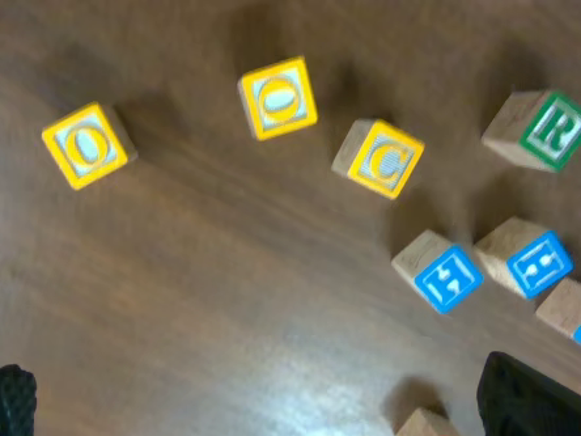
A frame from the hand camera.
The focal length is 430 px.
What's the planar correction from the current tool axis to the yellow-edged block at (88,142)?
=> It needs 72mm left and 24mm up.
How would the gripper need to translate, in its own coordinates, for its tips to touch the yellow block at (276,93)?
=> 16mm right, 45mm up and 137mm forward to get there.
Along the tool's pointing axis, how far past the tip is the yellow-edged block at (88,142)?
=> About 126mm.
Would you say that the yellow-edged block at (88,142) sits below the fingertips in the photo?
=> No.
